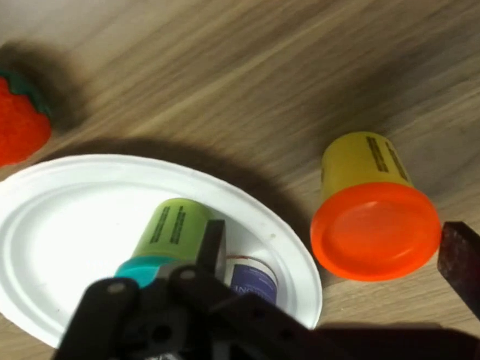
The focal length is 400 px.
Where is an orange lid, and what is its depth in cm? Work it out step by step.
Pixel: (374, 232)
Edges: (311, 234), (440, 228)
Size in pixels = sqrt((440 - 311)^2 + (234 - 228)^2) = 129 px
Physical size ≈ 5.0 cm
Distance from the camera = focal length * physical size / size in pixels = 400 * 5.0 / 129 = 15.5 cm
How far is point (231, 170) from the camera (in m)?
0.214
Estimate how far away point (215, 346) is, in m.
0.096
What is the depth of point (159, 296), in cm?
11.2
